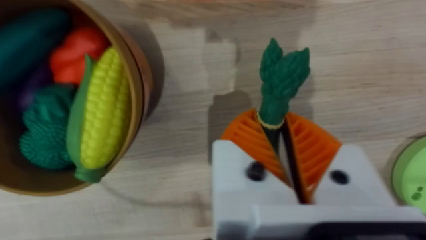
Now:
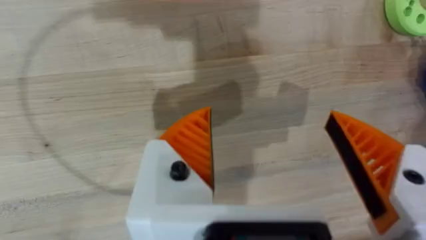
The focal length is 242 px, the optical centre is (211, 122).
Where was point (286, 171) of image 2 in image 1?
out of view
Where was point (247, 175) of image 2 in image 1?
out of view
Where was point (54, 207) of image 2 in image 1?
out of view
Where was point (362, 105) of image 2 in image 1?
out of view
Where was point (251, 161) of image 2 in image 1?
out of view
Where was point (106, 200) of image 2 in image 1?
out of view
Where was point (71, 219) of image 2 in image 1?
out of view
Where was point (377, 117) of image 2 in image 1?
out of view
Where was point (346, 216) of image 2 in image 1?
out of view
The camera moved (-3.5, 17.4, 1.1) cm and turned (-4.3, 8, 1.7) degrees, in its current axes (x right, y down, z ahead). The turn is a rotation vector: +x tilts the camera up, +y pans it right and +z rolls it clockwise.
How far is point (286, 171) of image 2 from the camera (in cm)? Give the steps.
Same point in image 1: out of view, so can't triangulate
Estimated depth ≈ 30.7 cm
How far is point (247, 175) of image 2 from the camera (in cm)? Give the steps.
Same point in image 1: out of view, so can't triangulate
Estimated depth ≈ 29.9 cm
